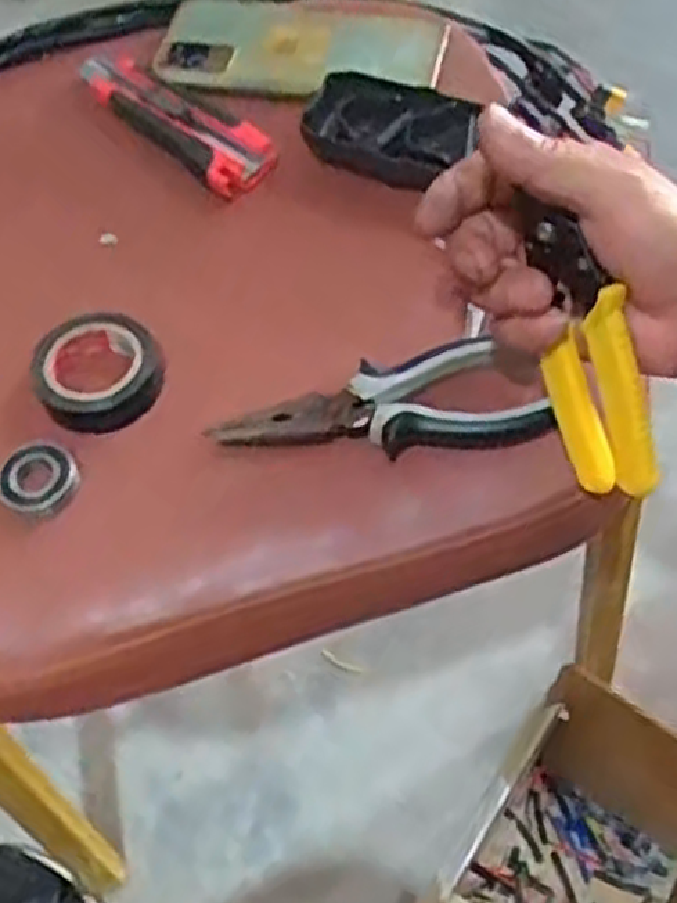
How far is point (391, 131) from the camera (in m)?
0.567
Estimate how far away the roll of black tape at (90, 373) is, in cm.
50.2
